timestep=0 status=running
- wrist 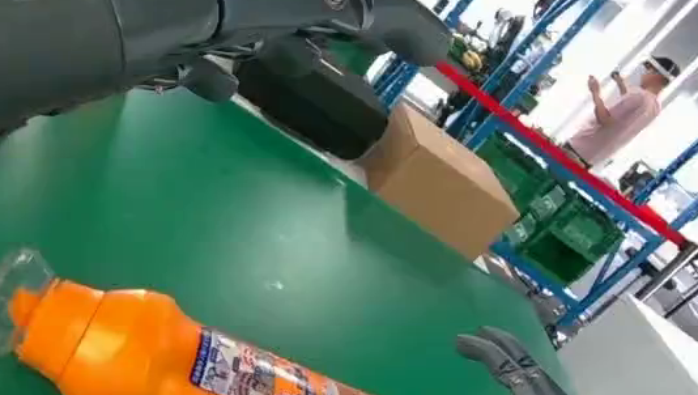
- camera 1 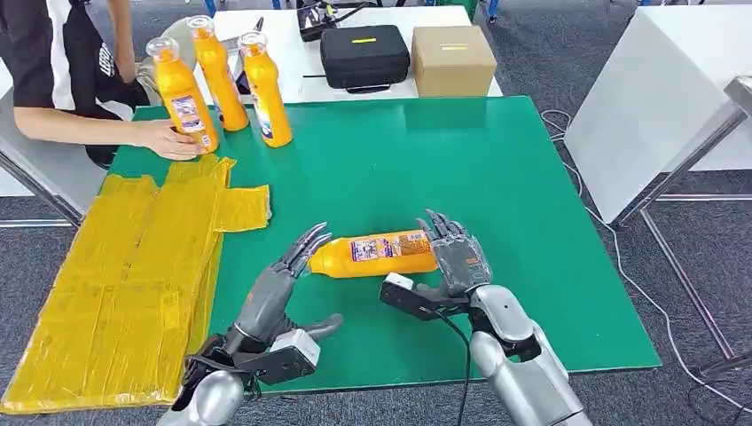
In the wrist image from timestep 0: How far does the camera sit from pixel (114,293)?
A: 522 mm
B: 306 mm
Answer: B
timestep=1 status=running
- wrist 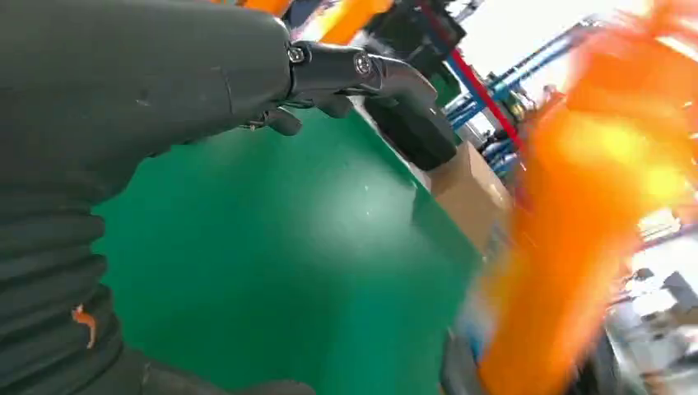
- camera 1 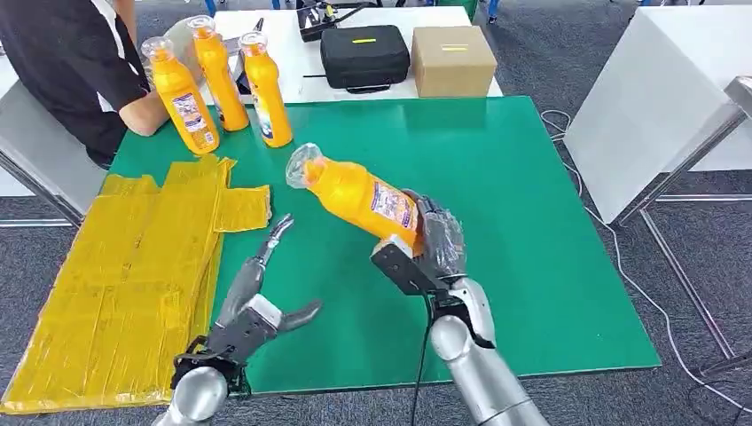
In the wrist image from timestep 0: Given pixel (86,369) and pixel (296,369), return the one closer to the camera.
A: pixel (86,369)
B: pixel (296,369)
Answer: A
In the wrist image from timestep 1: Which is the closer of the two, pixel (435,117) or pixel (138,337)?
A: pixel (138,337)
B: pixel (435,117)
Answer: A
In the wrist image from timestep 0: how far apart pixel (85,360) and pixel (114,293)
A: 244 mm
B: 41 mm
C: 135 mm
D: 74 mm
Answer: B
